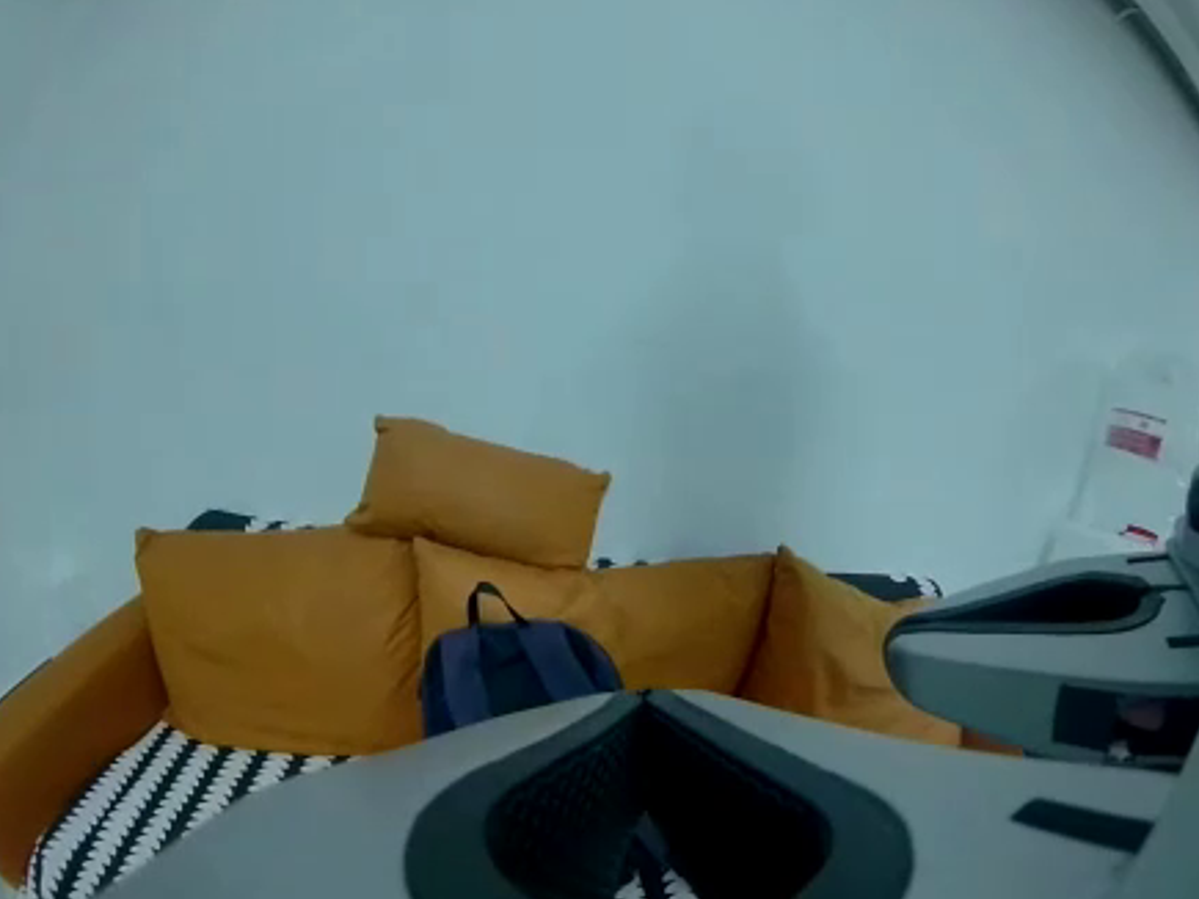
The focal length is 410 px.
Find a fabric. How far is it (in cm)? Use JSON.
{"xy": [439, 483], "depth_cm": 53.0}
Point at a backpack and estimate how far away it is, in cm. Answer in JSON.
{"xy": [480, 671], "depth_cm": 40.4}
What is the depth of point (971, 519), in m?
0.79
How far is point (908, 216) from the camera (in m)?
0.59
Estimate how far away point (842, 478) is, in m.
0.72
